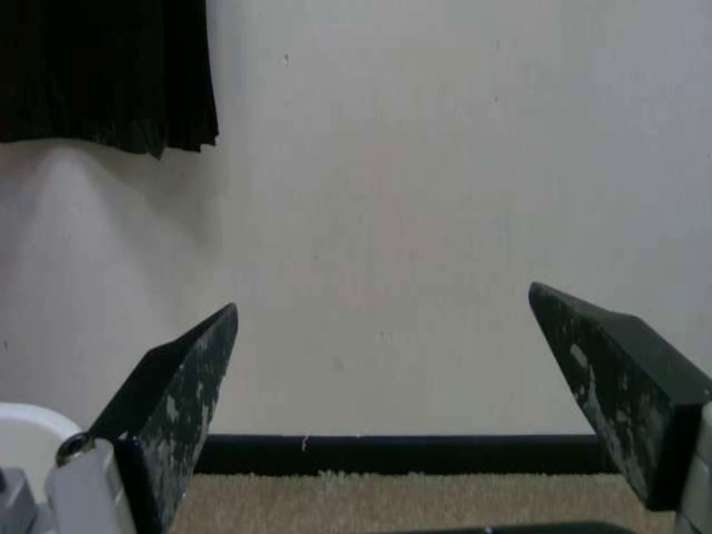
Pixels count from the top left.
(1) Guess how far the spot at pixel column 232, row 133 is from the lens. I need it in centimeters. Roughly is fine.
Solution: 42 cm
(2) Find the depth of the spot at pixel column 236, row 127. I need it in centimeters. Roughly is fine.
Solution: 42 cm
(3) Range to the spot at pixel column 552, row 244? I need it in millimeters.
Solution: 476 mm
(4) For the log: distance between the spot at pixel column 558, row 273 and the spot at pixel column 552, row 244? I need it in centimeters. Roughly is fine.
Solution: 4 cm
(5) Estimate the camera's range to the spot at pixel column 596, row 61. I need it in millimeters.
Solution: 408 mm
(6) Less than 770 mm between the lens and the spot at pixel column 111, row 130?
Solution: Yes
